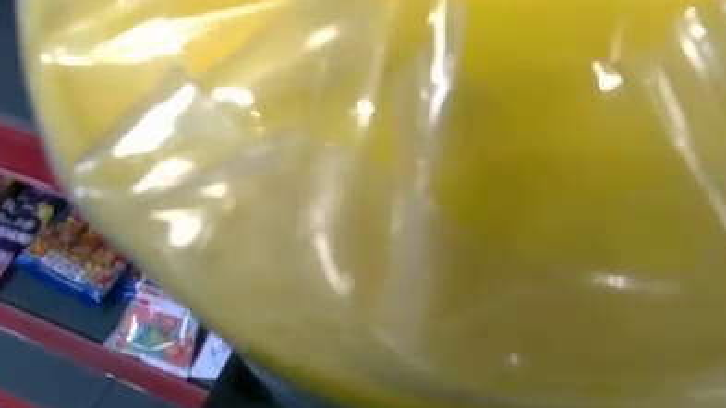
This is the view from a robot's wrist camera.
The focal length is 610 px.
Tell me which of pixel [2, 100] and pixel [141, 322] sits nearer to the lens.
In the comparison between pixel [2, 100] and pixel [141, 322], the closer to the camera is pixel [2, 100].
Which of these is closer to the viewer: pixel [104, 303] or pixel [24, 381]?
Comparing how far pixel [104, 303] and pixel [24, 381] are from the camera, the nearer is pixel [104, 303].
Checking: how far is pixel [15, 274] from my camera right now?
The distance from the camera to pixel [15, 274] is 88.0 cm.
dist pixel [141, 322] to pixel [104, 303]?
distance from pixel [141, 322] to pixel [104, 303] is roughly 7.2 cm
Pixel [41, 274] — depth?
The distance from the camera to pixel [41, 274] is 86.0 cm.
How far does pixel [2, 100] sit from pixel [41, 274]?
The real-world distance between pixel [41, 274] and pixel [2, 100] is approximately 45.6 cm.
